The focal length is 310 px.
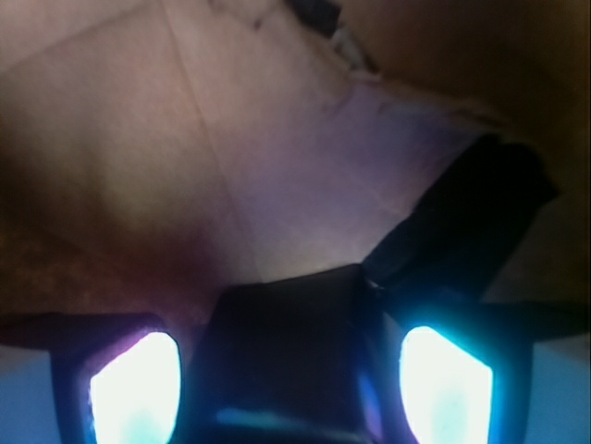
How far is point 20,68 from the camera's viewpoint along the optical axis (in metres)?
0.065

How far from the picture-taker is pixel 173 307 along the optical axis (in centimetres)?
10.6

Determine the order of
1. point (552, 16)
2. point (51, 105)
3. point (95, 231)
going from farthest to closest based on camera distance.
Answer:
point (95, 231) > point (51, 105) > point (552, 16)

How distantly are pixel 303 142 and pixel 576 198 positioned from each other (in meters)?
0.066

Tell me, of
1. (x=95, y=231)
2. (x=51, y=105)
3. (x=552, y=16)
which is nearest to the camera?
(x=552, y=16)

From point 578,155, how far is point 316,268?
0.067 meters

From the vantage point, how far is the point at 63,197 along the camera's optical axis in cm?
8.6

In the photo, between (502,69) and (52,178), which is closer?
(502,69)

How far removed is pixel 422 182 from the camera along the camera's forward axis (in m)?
0.066

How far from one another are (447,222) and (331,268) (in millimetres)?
31

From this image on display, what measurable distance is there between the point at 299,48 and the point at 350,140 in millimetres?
20

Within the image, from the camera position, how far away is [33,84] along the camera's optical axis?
6.7 centimetres

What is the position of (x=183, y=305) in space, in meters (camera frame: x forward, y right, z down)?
(0.106, -0.034, 0.028)

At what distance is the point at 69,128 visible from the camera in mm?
73

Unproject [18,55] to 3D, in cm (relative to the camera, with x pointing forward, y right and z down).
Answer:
(6.3, -6.1, -4.0)

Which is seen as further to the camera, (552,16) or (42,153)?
(42,153)

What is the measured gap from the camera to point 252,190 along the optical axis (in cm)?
7.5

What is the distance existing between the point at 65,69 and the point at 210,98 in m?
0.035

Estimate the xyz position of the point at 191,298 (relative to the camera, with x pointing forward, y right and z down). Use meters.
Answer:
(0.104, -0.031, 0.025)

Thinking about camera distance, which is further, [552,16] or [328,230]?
[328,230]

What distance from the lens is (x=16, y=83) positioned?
6.7 centimetres

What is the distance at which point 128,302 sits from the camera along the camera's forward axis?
3.96 inches
